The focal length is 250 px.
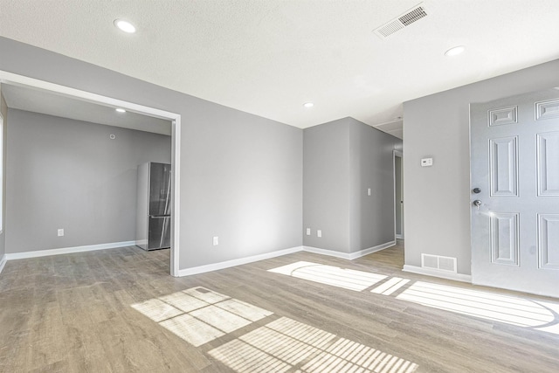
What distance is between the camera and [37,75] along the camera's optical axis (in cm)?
242

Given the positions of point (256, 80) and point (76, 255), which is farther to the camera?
point (76, 255)

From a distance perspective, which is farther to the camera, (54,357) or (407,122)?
(407,122)

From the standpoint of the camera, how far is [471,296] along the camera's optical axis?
8.78 feet

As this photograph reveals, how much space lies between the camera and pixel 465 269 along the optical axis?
125 inches

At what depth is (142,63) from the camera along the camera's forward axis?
8.93 ft

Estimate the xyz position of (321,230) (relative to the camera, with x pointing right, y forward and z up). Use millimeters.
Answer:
(816, 4855, -841)

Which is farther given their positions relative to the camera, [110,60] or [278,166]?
[278,166]

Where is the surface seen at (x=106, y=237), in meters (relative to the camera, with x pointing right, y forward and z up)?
(-3.59, 5.25, -1.06)

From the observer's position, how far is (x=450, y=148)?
3.34 meters

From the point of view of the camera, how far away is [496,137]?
117 inches

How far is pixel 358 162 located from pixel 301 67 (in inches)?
94.5

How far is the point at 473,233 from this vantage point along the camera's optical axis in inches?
121

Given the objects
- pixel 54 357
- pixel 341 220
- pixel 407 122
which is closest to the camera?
pixel 54 357

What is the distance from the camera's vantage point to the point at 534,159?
2.75m

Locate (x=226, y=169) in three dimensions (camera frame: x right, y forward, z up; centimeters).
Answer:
(-84, 398, 28)

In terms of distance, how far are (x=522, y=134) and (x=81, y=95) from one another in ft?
15.8

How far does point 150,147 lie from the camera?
19.4ft

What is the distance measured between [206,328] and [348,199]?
318 centimetres

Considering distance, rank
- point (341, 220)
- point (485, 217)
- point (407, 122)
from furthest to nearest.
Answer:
point (341, 220), point (407, 122), point (485, 217)

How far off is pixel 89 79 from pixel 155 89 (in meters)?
0.69

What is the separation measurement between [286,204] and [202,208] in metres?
1.82

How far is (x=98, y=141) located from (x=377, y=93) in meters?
5.38
